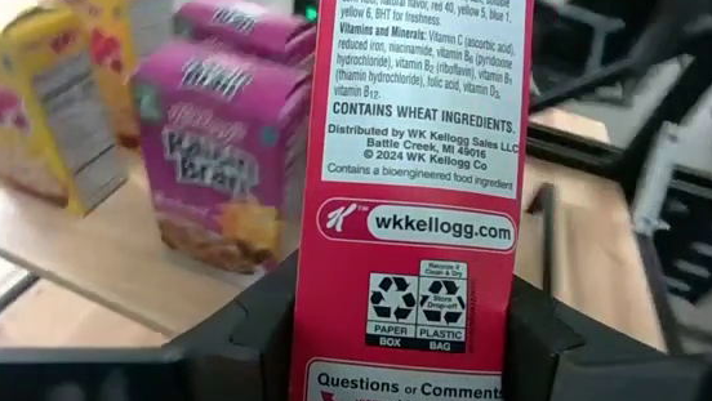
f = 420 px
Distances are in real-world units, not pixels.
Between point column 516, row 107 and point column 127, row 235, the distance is 26.9 centimetres.
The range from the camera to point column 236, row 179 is 19.5 centimetres.
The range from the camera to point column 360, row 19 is 7.4 centimetres.
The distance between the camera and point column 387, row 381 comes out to 7.1 centimetres.
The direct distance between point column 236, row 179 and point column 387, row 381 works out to 14.5 centimetres.
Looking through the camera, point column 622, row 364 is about 4.8 centimetres away.
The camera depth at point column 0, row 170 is 26.4 centimetres.
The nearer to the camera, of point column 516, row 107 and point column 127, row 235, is point column 516, row 107.
